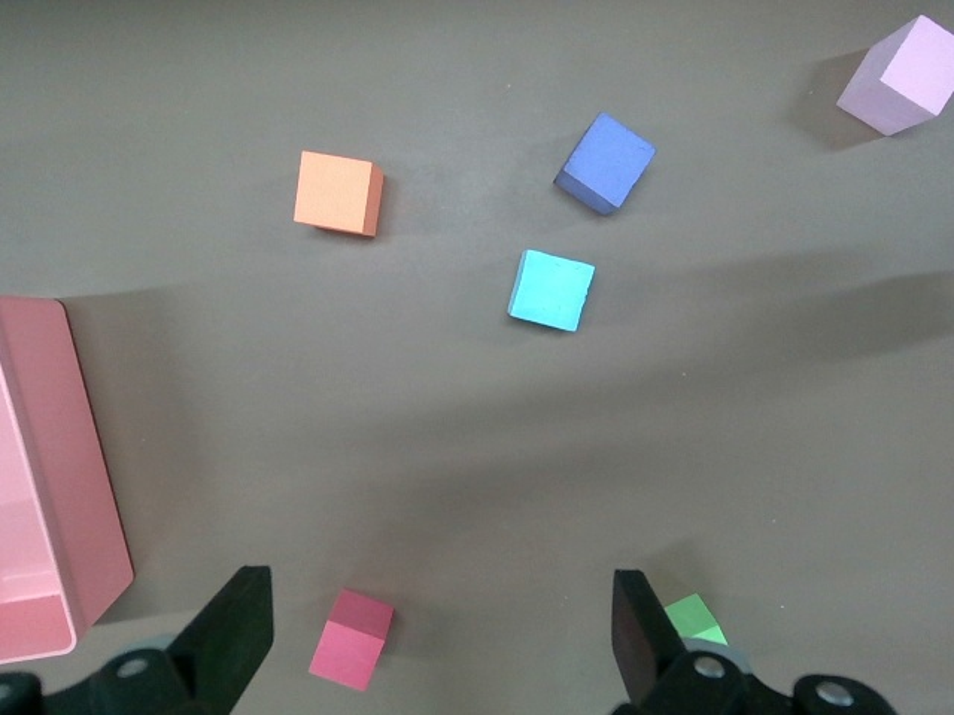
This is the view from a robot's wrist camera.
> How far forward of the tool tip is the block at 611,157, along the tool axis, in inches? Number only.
13.3
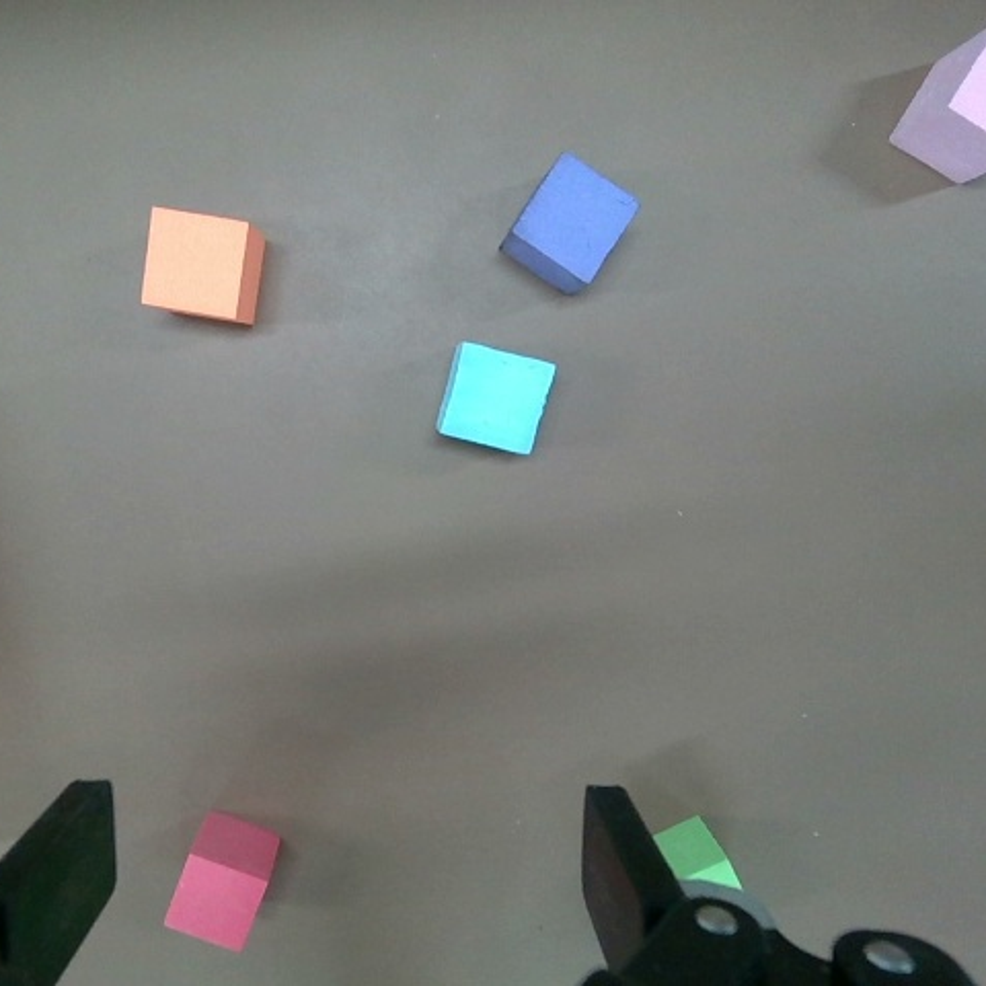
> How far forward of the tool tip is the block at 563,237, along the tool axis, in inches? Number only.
13.3
